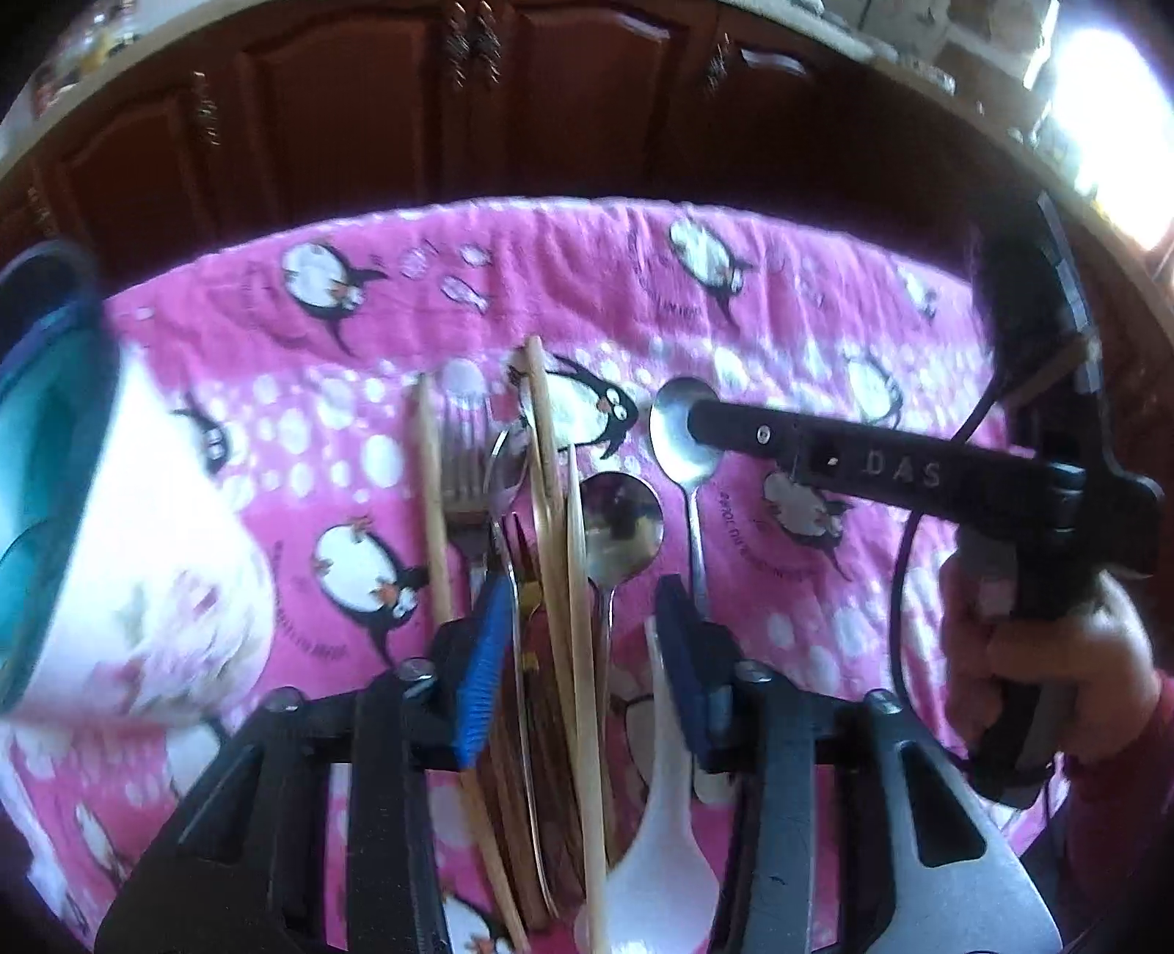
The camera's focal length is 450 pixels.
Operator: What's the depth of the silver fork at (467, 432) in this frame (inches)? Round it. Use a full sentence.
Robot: The range from the camera to the silver fork at (467, 432) is 7 in.
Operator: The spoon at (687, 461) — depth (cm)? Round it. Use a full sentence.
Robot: The spoon at (687, 461) is at a depth of 20 cm.
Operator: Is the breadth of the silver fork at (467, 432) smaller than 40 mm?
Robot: Yes.
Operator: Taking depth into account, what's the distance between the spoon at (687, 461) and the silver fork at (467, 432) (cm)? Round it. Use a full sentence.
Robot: Taking depth into account, the spoon at (687, 461) and the silver fork at (467, 432) are 10 cm apart.
